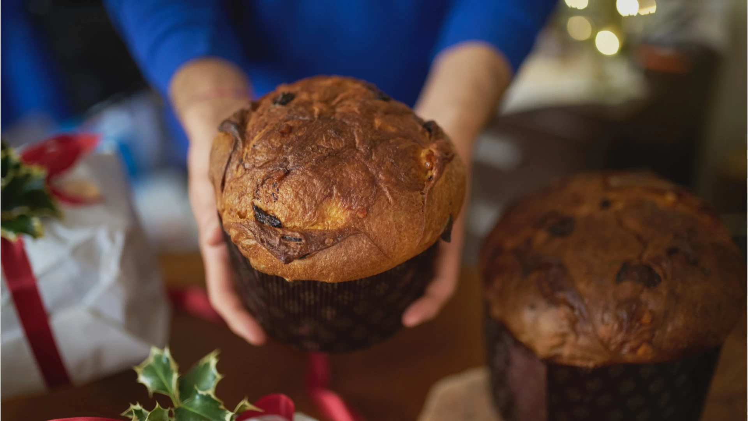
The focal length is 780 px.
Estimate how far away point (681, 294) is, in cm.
54.2
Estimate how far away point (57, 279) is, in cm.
57.5
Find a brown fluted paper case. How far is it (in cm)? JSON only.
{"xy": [331, 304], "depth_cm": 52.7}
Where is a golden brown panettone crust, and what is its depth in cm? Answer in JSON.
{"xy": [333, 180], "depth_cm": 47.8}
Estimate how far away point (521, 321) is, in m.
0.57
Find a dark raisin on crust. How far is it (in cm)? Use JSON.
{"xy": [638, 274], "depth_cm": 54.5}
